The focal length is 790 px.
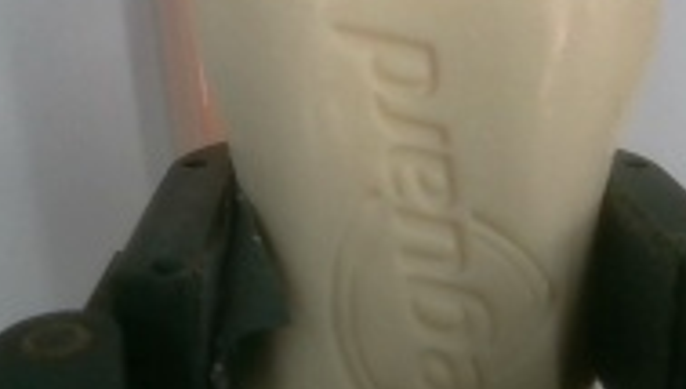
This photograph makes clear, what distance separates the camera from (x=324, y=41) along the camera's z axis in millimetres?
77

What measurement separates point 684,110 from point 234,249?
16.6 cm

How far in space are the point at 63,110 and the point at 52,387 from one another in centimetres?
11.3

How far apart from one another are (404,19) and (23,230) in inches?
4.57

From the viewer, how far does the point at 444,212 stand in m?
0.08

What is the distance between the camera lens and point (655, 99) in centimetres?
20.8

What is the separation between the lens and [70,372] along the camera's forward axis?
0.06m

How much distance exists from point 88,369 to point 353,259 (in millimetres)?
28

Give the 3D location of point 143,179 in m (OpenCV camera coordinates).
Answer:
(-0.043, -0.003, 0.170)

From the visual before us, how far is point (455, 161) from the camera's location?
79mm

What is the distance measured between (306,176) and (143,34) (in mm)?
101

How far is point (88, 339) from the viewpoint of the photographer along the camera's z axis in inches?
2.64

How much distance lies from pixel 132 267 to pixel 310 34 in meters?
0.03

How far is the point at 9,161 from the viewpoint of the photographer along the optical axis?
162 millimetres

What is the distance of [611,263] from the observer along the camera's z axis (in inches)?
3.37

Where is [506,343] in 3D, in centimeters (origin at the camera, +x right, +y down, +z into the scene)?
(1.7, 1.5, 8.2)

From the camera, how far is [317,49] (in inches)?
3.02

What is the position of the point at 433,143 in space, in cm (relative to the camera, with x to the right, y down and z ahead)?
(0.9, -0.5, 7.8)
